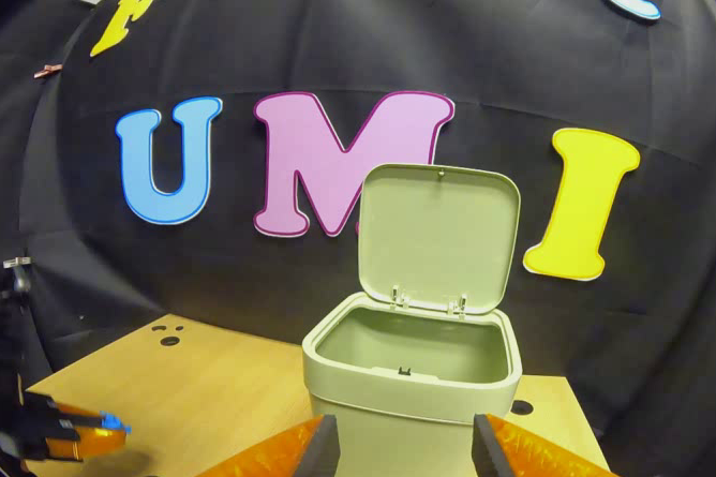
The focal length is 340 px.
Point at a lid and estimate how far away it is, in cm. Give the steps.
Location: (437, 238)
Endpoints: (358, 230), (514, 247)
Size in the image = sqrt((514 - 358)^2 + (247 - 230)^2) = 157 px
True size ≈ 19.7 cm
Depth = focal length * true size / size in the image = 340 * 19.7 / 157 = 42.7 cm
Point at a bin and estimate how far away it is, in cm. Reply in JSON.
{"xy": [412, 404], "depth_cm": 26.6}
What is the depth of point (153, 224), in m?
0.63
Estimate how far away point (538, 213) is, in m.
0.55
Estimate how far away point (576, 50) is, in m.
0.41
